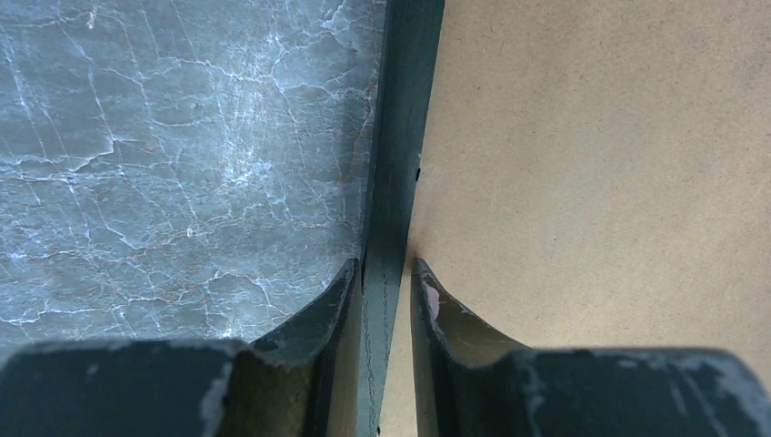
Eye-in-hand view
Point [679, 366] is 11 cm above the floor.
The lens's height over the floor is 13 cm.
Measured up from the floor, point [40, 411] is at 11 cm.
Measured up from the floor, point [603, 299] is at 0 cm.
